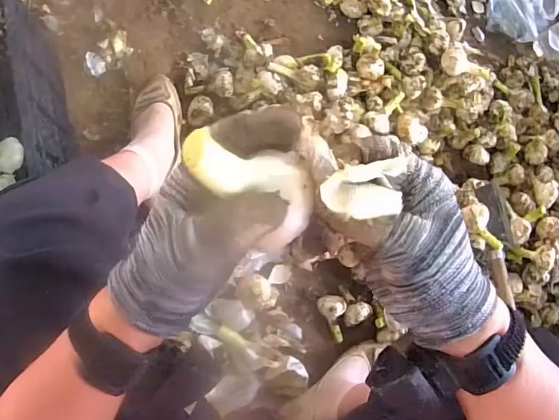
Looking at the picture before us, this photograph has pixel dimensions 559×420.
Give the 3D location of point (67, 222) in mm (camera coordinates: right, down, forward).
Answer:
(-163, 10, 316)

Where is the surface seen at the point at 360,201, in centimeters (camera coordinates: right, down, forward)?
(3.9, -0.4, 21.3)

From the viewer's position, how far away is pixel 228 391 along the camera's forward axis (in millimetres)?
630

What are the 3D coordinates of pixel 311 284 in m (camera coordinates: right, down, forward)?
(0.050, 0.117, 0.697)

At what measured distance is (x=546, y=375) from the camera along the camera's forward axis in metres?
0.238

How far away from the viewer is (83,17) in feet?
2.167

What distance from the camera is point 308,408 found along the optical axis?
23.36 inches

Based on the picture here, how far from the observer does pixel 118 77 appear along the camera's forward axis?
66.3cm

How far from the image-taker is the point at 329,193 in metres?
0.212

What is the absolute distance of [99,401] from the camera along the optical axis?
0.826 ft

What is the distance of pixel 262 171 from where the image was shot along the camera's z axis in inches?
8.68

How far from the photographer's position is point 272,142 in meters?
0.232
